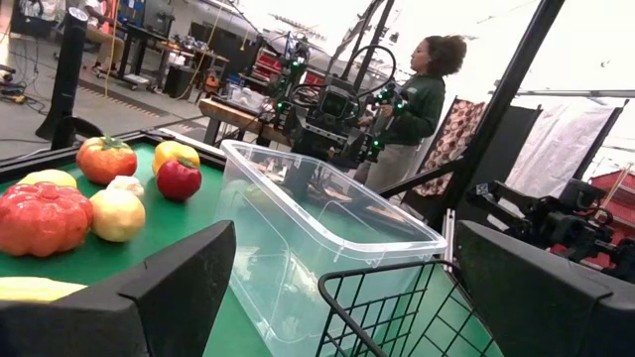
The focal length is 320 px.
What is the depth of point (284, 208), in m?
0.287
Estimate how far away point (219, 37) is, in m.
5.251
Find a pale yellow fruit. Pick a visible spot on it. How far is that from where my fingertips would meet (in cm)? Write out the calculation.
Where the fingertips would meet: pixel (349, 237), depth ≈ 11.0 cm
Pale yellow fruit: pixel (117, 206), depth ≈ 36.2 cm
Ahead = object depth - fingertip depth = 36.2 - 11.0 = 25.2 cm
Right of the fingertips ≈ -23.9 cm
Down from the fingertips ≈ 1.0 cm
Straight-line distance = sqrt(ahead^2 + right^2 + down^2) = sqrt(25.2^2 + (-23.9)^2 + 1.0^2) = 34.7 cm
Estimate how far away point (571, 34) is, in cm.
305.3
